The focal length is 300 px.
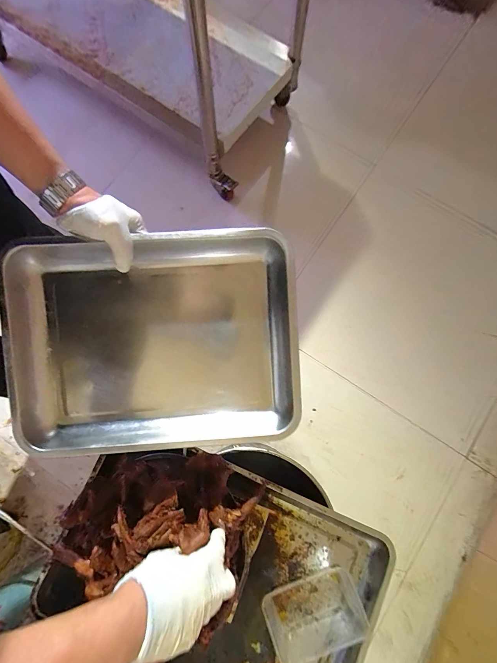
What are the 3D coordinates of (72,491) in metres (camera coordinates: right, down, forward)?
(-0.554, 0.511, 0.898)

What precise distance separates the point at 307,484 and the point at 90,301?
63.5 centimetres

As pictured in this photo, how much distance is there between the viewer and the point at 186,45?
1.10 meters

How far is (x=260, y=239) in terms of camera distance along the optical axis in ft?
1.40

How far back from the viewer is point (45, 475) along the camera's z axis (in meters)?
0.91

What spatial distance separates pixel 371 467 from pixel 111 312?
905mm

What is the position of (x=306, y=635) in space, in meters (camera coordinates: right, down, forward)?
(0.107, 0.562, 0.492)

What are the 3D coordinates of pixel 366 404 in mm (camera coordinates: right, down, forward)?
(394, 253, 990)

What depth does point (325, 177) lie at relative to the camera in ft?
4.22

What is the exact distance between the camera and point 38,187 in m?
0.37

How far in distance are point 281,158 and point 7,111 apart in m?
1.09

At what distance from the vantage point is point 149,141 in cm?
113.3

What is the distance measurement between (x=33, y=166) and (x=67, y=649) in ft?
1.52

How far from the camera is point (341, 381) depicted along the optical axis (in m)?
1.02

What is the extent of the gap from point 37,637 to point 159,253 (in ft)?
1.37

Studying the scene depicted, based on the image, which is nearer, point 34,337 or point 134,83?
point 34,337

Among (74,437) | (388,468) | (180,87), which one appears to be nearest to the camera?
(74,437)

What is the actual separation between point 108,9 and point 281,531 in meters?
1.71

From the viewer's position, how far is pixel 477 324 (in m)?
1.12

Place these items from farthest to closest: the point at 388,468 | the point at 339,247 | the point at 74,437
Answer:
the point at 339,247, the point at 388,468, the point at 74,437

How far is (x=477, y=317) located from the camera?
112.9 cm

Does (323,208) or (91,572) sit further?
(323,208)
